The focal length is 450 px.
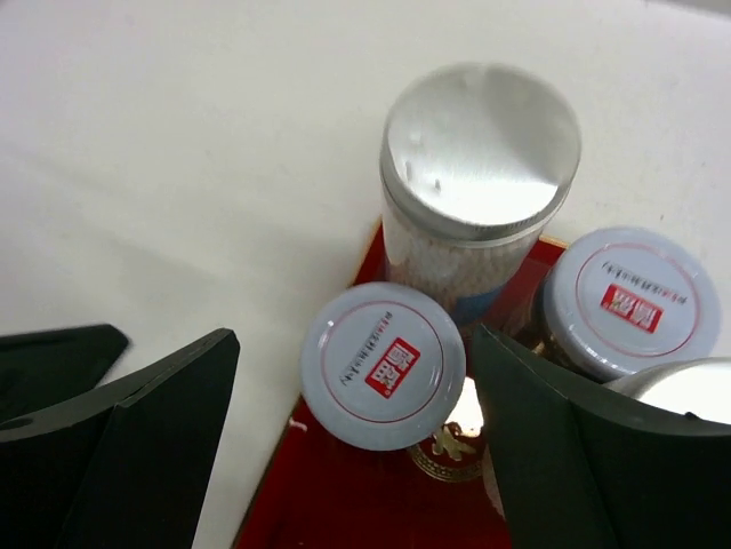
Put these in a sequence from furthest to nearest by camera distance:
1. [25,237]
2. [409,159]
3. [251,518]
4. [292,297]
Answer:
[25,237] > [292,297] > [251,518] > [409,159]

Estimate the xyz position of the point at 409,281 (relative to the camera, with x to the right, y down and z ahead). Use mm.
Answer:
(17, 1, 180)

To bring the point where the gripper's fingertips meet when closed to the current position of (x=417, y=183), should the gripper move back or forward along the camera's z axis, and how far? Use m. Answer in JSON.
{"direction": "back", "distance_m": 0.022}

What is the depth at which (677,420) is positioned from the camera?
0.068 metres

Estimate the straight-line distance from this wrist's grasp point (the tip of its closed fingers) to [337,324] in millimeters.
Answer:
22

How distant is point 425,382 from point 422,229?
5.7cm

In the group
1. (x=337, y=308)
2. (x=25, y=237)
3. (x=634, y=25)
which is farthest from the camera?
(x=634, y=25)

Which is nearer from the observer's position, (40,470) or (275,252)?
(40,470)

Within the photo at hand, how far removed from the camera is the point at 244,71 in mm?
349

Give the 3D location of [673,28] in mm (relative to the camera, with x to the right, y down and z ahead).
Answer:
(238, -195, 346)

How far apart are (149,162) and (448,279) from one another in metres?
0.260

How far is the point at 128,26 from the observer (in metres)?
0.375

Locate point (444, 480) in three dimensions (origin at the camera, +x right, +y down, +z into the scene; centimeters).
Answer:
(4.1, 10.6, 23.5)

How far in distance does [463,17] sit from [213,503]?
387 mm

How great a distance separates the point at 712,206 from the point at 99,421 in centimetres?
35.0

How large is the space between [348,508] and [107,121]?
0.321 meters

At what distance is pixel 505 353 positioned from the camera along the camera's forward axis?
4.39 inches

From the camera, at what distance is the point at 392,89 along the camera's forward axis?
0.336 metres

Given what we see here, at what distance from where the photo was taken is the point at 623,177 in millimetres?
299

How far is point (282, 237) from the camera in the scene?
0.294 metres

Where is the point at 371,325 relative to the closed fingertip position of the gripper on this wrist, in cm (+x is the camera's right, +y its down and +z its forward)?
(0.7, -0.2, 1.9)

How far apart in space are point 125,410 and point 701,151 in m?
0.369

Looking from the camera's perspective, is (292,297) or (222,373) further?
(292,297)

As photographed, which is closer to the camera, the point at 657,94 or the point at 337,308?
the point at 337,308

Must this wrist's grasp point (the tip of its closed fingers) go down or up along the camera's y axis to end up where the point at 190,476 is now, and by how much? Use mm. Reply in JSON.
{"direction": "down", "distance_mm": 29}

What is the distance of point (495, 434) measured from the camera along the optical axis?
0.121 m

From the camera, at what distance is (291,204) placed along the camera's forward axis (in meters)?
0.303
